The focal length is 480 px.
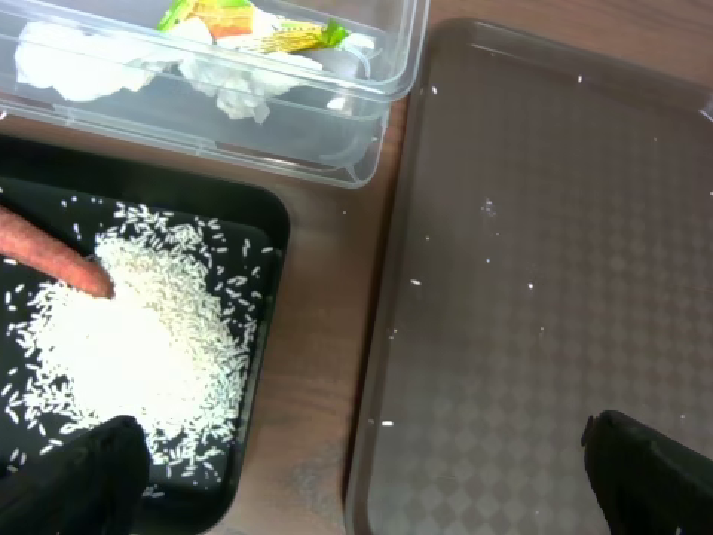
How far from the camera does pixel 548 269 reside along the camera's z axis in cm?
34.5

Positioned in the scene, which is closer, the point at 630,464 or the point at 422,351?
the point at 630,464

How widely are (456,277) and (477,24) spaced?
21.7cm

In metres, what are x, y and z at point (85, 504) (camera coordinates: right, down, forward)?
(-0.045, 0.039, 0.079)

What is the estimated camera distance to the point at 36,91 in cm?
30.9

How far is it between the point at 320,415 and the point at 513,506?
131 millimetres

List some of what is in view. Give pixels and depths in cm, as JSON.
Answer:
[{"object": "carrot", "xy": [11, 247], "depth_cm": 27.0}, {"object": "black tray", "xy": [274, 283], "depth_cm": 30.8}]

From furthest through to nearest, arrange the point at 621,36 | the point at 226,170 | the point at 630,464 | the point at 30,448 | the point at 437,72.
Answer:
the point at 621,36 > the point at 437,72 > the point at 226,170 > the point at 30,448 > the point at 630,464

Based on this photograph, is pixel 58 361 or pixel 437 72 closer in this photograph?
pixel 58 361

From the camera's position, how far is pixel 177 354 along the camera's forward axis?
0.284 meters

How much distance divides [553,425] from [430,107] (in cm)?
24.4

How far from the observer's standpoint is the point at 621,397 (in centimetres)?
32.5

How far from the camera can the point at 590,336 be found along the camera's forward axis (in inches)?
13.18

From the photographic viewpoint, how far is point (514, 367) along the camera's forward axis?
0.319 m

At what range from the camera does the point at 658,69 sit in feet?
1.405

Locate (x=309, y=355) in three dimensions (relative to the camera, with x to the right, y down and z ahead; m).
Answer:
(-0.029, 0.055, 0.302)

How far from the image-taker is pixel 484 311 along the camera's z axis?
0.327m

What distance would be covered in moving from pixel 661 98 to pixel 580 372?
10.26 inches
